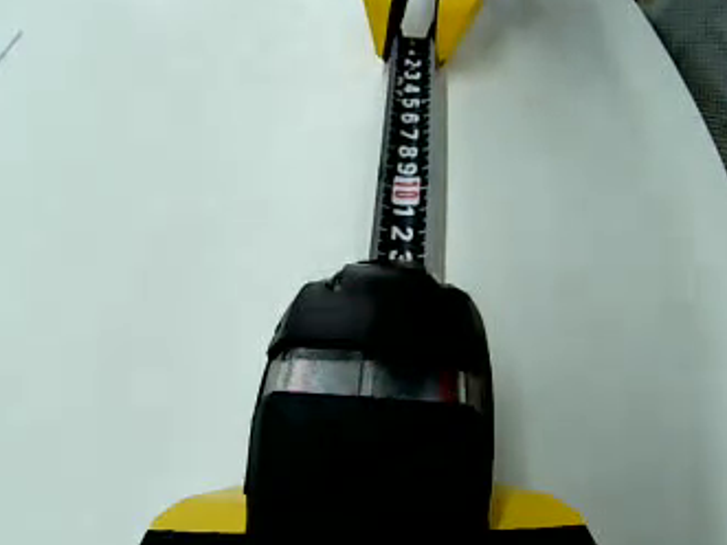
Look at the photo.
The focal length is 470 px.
> I'm trying to tell which is farther from the camera, the point at <609, 284> or the point at <75, 242>.
the point at <75, 242>
> camera to the point at <328, 387> distance pls
3.3 inches
> Estimate how far from the lens the point at <547, 291> is.
6.5 inches
> Is the point at <247, 420> or the point at <585, 38> the nearer one?
the point at <247, 420>
> From where this photo was taken, how far away is the point at <183, 488>?
5.8 inches
> Next, the distance between the point at <183, 488> and the point at <75, 242>.
5.3 inches
